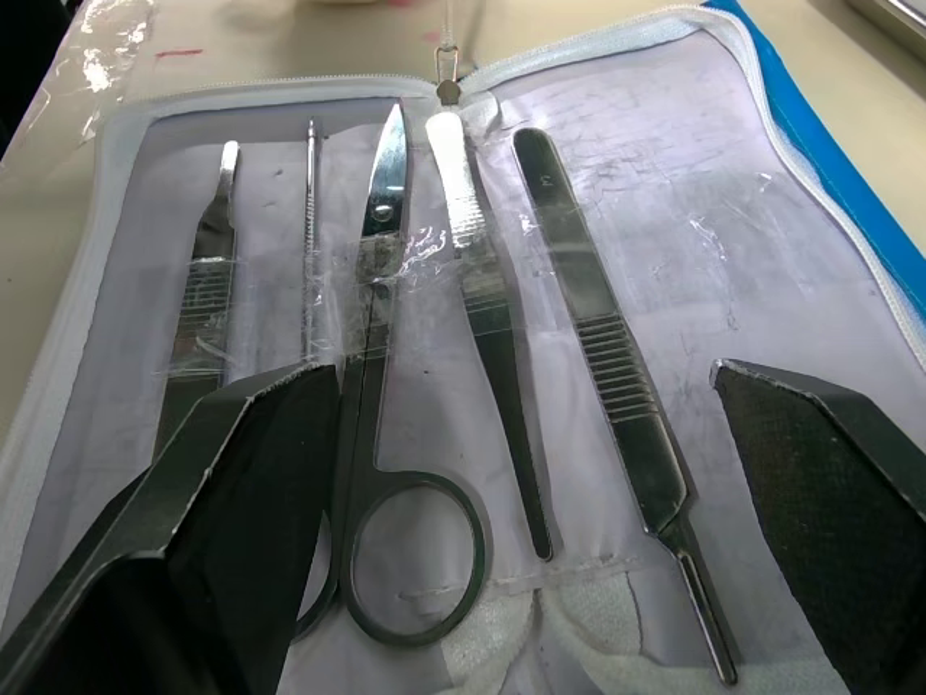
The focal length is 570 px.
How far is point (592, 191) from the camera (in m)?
0.133
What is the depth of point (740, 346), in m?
0.107
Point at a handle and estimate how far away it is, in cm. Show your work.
Location: (391, 484)
Edges: (410, 646), (416, 473)
Apparent size = √((416 − 410)² + (646 − 473)²) = 173 px
Physical size ≈ 2.7 cm
Distance = focal length × physical size ÷ apparent size = 570 × 2.7 ÷ 173 = 8.9 cm
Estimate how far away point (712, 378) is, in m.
0.103
